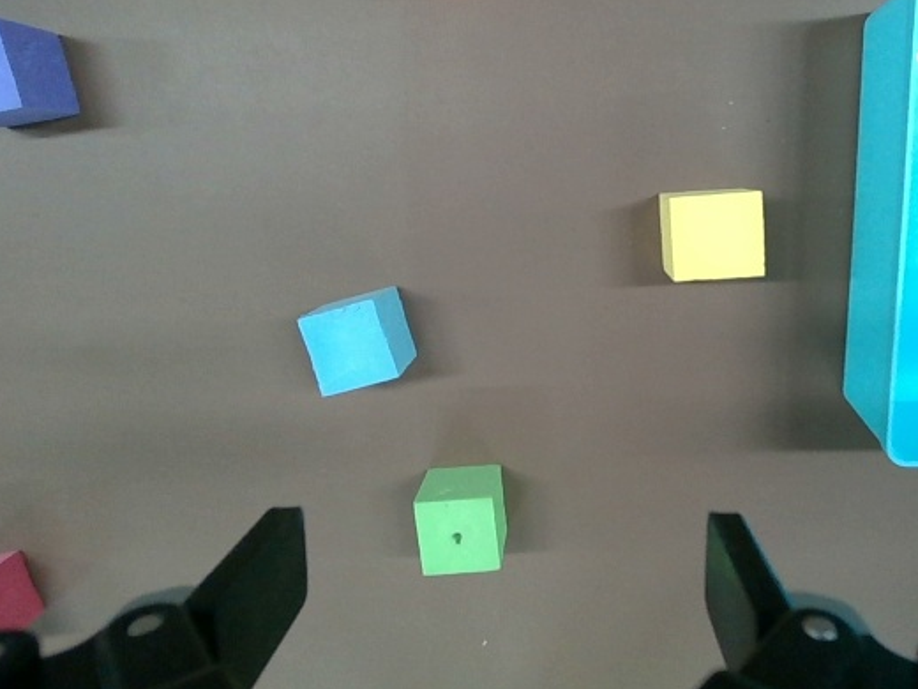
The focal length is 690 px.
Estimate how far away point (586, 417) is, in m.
0.561
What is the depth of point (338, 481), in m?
0.577
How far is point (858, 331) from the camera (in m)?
0.512
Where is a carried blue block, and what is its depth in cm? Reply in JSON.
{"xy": [29, 73], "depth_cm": 48.1}
